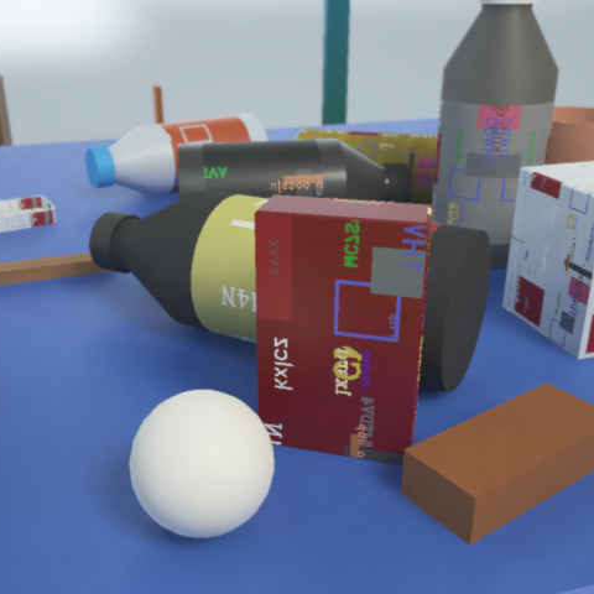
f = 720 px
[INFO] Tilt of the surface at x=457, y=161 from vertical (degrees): 0
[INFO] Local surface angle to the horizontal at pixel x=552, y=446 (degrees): 1
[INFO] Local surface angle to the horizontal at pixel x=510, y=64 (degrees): 60
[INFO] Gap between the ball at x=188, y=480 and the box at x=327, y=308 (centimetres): 2
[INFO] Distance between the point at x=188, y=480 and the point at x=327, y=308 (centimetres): 7
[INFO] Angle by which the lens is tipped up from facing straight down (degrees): 67
